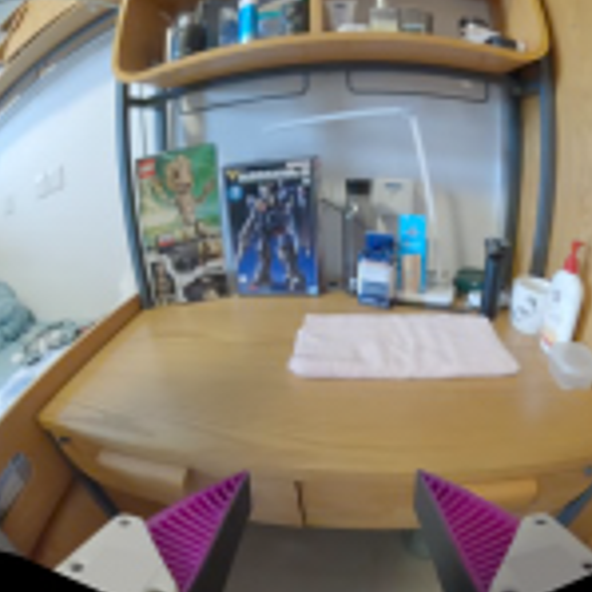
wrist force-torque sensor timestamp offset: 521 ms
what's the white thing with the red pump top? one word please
bottle
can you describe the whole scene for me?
a wooden desk stands against a wall with a shelf of bottles and other small items above it. on the desk there's a folded pale pink cloth, two big illustrated boxes, a white desk lamp and a cluster of bottles and small boxes. the gripper's two purple-lined fingers reach in from the bottom, and there's some bedding off to the left.
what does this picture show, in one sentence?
a gripper's view of a wooden desk with a folded cloth, boxes, bottles and a lamp on it.
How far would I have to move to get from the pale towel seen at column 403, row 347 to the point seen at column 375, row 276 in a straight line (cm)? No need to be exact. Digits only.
19
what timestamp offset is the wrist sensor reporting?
521 ms
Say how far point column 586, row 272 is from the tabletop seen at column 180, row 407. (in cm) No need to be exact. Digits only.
69
